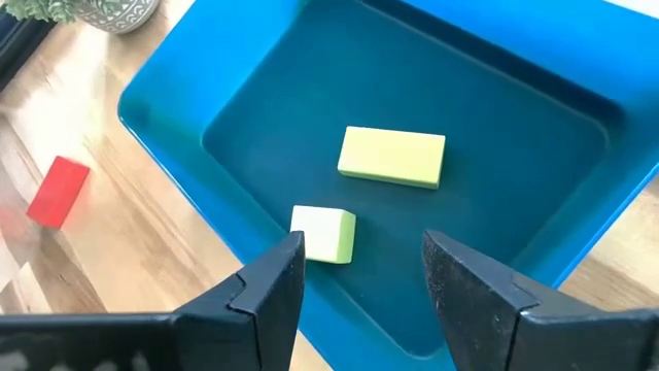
Query: Lining up with the bar — what's the left/right and up/down move for the gripper? I need it in inches.
Result: 0.9 inches right and 0.1 inches up
Query: Report fingertip-to-cube range. I need it in inches.
Result: ~3.3 inches
Query: Compute the distance along the gripper's forward axis from the finger tips to the bar. I need it in inches.
Result: ~3.8 inches
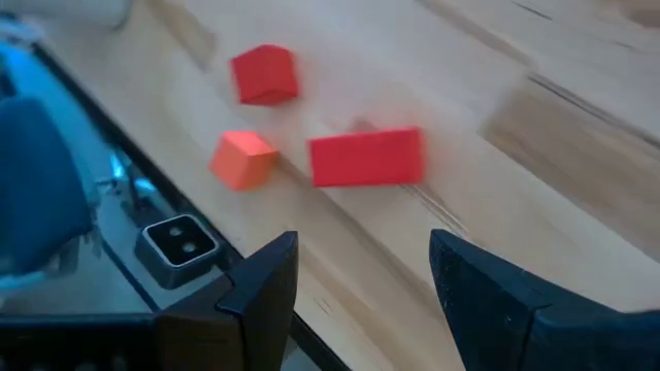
Query: Lining up with the small red cube at pixel (264, 74) — what's the left/right and up/down move for the gripper? I need it in inches.
Result: 2.1 inches left and 1.9 inches up
Query: Report fingertip-to-long red block range. I need it in inches.
Result: ~3.2 inches
Query: Compute the distance along the gripper's forward axis from the finger tips to the small red cube at pixel (264, 74). I need it in inches.
Result: ~4.5 inches
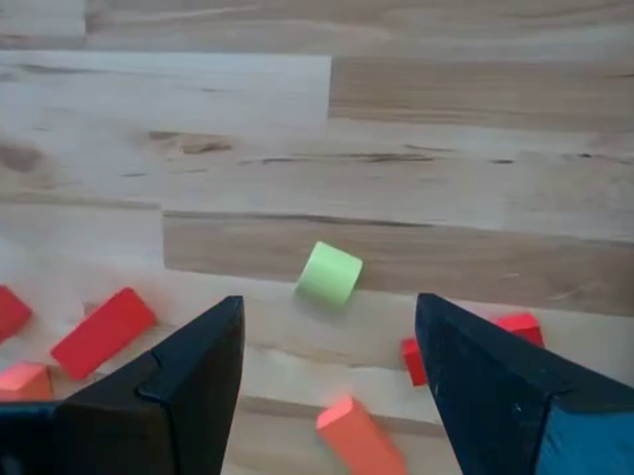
Query: Report fingertip-to-green cube at pixel (328, 275) range. I need it in inches.
Result: ~5.7 inches
